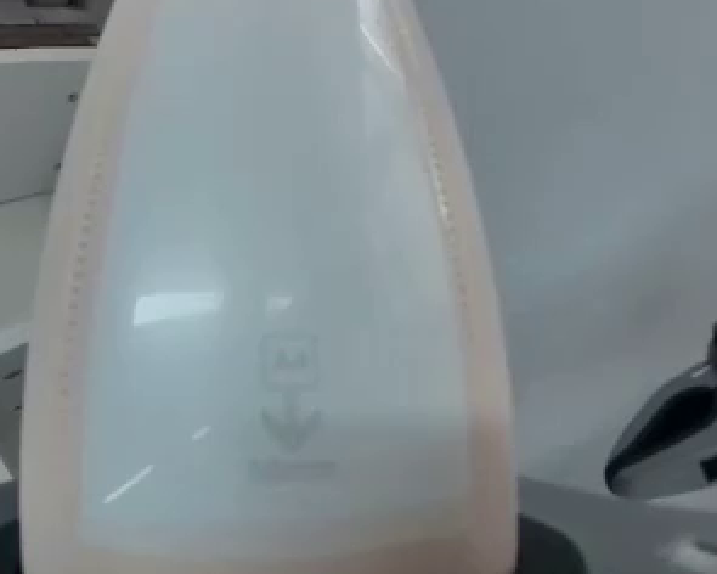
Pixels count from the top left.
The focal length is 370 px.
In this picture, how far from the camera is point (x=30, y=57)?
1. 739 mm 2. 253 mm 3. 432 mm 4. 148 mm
2

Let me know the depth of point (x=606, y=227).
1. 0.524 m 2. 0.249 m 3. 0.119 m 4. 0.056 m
1

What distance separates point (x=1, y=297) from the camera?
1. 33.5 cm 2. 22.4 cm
1

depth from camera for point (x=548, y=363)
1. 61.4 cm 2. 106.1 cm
1

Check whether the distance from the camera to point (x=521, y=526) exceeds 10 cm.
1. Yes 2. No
2

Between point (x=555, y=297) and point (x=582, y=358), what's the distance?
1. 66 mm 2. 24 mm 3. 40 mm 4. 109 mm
4

